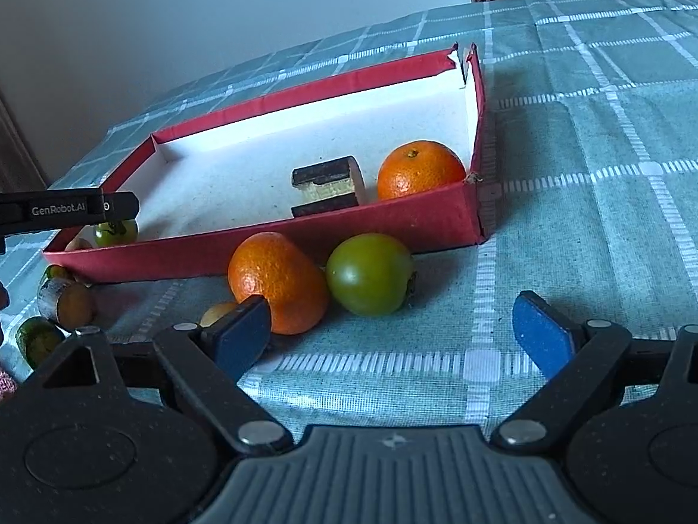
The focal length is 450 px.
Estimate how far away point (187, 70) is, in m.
0.91
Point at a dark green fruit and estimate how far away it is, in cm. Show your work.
Pixel: (368, 272)
Edges: (326, 274), (413, 274)
Apparent size = 413 - 326 = 87 px
Physical size: about 3.5 cm
Depth = focal length * physical size / apparent size = 450 * 3.5 / 87 = 18.1 cm
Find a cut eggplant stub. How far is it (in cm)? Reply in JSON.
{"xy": [332, 186], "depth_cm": 22.5}
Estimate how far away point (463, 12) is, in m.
0.58
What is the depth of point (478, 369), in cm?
14.6
